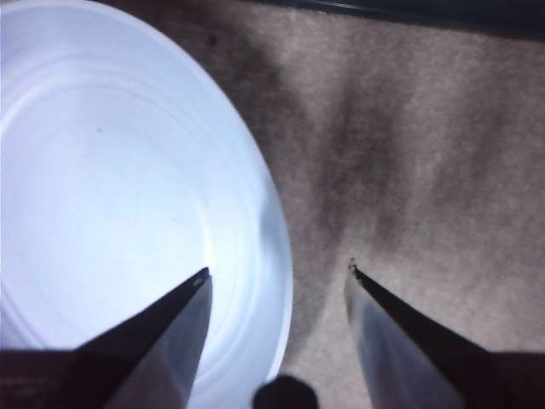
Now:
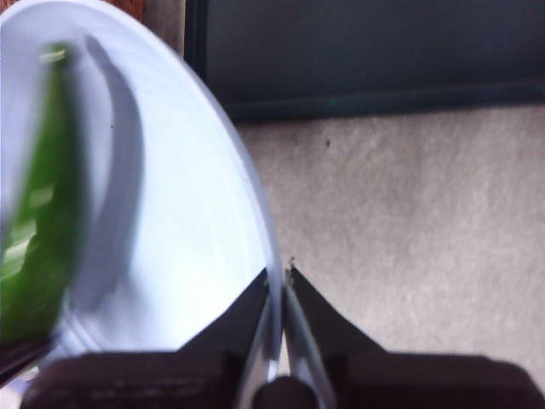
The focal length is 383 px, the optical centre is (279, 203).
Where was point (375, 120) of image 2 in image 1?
[293, 17]
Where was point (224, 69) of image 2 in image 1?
out of view
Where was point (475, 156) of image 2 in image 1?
[433, 109]
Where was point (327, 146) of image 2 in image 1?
[211, 45]
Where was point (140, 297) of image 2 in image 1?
out of view
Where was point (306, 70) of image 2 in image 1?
out of view
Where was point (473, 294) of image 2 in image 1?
hidden
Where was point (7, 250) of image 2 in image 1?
out of view
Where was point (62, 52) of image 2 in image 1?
out of view
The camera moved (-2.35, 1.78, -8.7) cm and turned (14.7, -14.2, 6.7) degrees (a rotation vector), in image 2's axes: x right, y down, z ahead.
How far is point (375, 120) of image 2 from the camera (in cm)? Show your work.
Same point in image 1: (293, 17)
Lens distortion: small
Without the rotation = (293, 17) rotated by (-14.7, 14.2, -6.7) degrees = (370, 118)
Disparity in x = 370 - 375 = -5 px, too small to triangulate
Depth ≈ 23.6 cm
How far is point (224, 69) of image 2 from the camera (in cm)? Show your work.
Same point in image 1: out of view, so can't triangulate
Depth ≈ 29.3 cm
